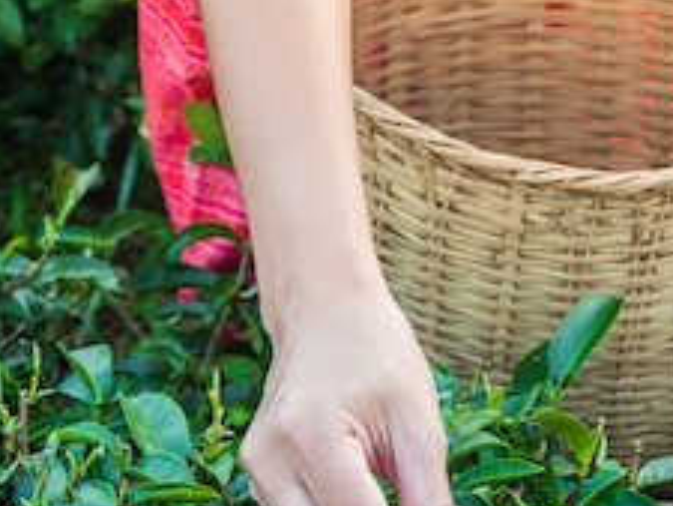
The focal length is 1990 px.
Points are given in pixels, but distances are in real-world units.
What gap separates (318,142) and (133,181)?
5.23 feet

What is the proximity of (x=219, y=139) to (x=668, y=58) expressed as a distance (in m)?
0.49

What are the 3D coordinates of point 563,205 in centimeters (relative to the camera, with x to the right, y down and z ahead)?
(16, -3, 140)

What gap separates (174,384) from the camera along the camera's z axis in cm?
160

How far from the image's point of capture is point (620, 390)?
4.91ft

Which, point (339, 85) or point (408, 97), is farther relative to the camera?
point (408, 97)

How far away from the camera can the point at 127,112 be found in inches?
108

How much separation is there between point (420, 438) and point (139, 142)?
5.50ft

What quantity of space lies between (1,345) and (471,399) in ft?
1.40

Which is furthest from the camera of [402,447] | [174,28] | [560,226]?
[174,28]

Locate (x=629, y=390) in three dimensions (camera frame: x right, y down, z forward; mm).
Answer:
(221, 104, 1497)

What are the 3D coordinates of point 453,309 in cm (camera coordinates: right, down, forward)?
(9, 4, 148)

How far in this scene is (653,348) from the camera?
57.9 inches

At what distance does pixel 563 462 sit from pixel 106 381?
33 centimetres

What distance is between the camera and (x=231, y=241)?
5.59ft

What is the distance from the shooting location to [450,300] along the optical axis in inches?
58.1

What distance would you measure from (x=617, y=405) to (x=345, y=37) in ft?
1.56

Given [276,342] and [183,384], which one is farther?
[183,384]

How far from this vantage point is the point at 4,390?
149cm

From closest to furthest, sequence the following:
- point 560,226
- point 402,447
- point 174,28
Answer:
point 402,447 → point 560,226 → point 174,28

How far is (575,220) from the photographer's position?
1403mm

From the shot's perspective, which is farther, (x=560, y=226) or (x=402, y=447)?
(x=560, y=226)

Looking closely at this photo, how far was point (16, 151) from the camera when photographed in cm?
282
